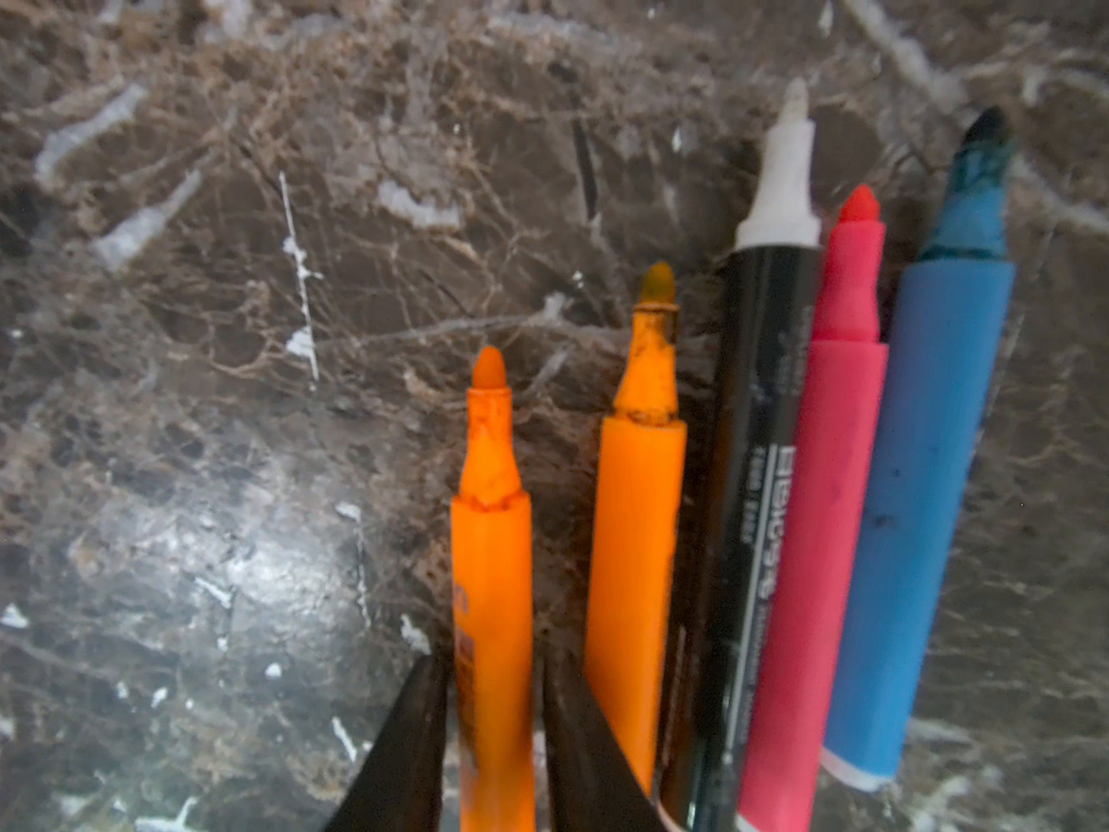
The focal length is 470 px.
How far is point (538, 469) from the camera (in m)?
0.094
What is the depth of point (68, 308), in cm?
8.5
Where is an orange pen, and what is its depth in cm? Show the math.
Location: (488, 509)
Opposite edges: (453, 589), (532, 589)
Size in the image = 532 - 453 = 79 px
Physical size ≈ 1.4 cm
Depth = focal length × physical size / size in the image = 470 × 1.4 / 79 = 8.3 cm
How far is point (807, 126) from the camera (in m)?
0.078
